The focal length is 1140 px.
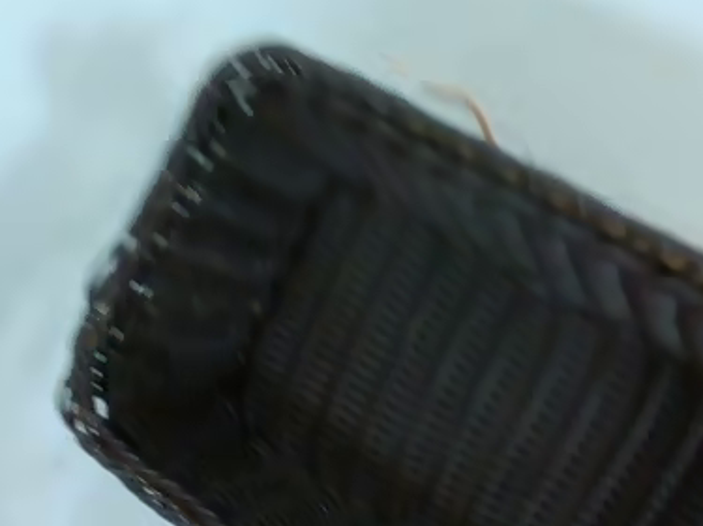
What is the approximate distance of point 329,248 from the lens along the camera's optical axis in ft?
1.993

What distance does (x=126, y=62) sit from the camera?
668 mm

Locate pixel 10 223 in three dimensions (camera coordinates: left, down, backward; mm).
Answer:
(210, -24, -692)

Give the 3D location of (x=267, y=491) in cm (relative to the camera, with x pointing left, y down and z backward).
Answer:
(4.1, 11.2, -55.1)

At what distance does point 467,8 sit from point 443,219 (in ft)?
0.388

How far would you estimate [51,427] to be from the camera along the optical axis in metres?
0.668

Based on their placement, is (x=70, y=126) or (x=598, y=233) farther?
(x=70, y=126)

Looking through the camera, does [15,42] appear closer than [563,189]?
No

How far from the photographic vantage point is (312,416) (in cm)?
59.9

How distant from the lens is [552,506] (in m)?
0.548

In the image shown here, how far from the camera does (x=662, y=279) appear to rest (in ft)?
1.422

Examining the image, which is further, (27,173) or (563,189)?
(27,173)

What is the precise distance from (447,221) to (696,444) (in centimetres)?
15.2

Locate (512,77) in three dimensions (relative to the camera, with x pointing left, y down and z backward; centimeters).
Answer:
(-8.0, -9.3, -58.4)

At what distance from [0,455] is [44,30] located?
0.260m

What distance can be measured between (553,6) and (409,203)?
12.1 cm

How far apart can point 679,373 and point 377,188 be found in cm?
16.9

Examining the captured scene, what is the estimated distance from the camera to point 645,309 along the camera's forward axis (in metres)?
0.484

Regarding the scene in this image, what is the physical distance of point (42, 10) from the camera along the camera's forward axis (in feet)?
2.270

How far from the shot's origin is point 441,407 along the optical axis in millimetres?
574

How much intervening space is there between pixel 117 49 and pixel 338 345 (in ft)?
0.742
